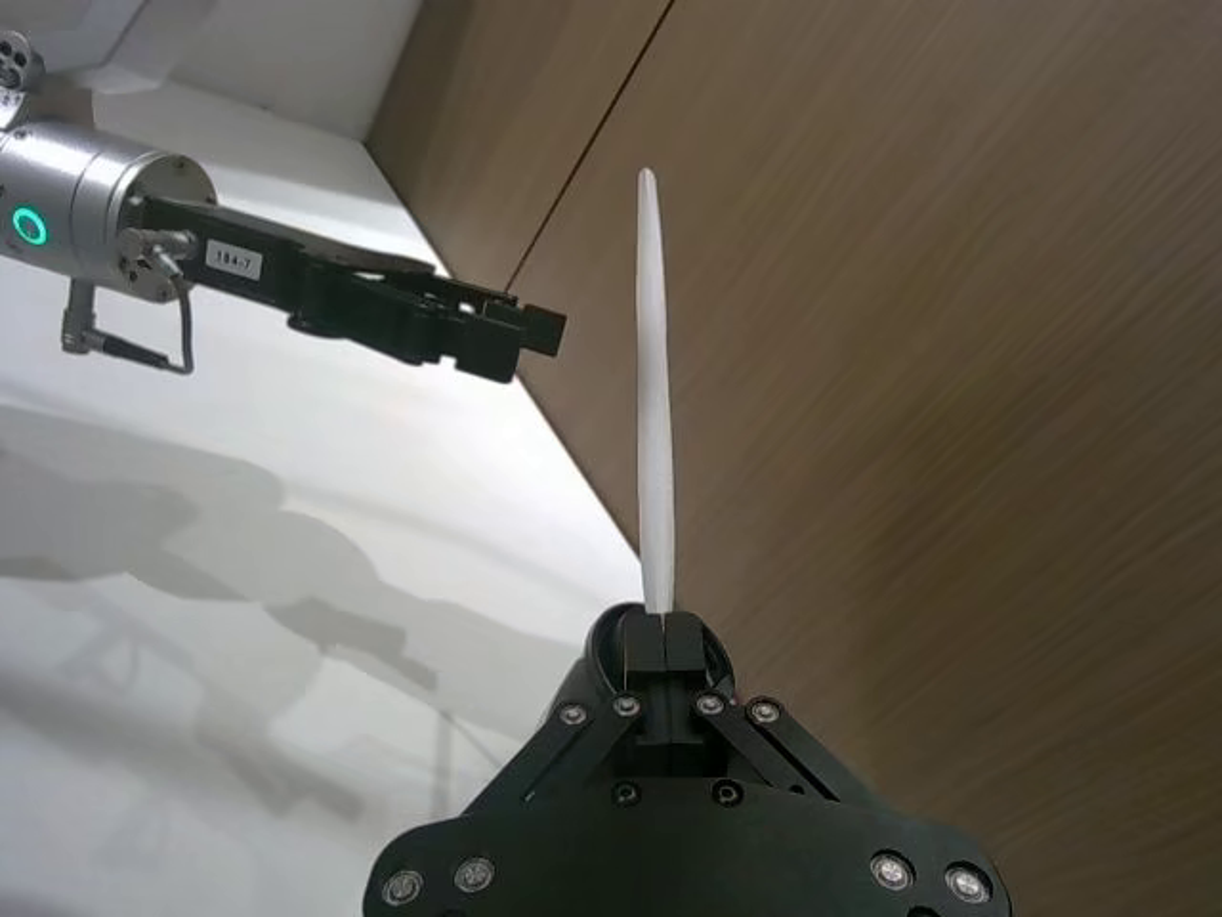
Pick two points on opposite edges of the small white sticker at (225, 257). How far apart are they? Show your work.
Physical span ≈ 2.0 cm
Endpoints: (206, 252), (260, 267)
Span in the image = √((260 - 206)² + (267 - 252)²) = 56 px
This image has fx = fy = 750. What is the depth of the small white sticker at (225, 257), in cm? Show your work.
Distance = focal length × physical span / span in the image = 750 × 2.0 / 56 = 26.8 cm
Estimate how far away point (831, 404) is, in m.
0.52
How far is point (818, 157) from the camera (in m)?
0.52
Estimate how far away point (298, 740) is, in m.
0.37
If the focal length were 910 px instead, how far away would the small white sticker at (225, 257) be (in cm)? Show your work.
Distance = focal length × physical span / span in the image = 910 × 2.0 / 56 = 32.5 cm
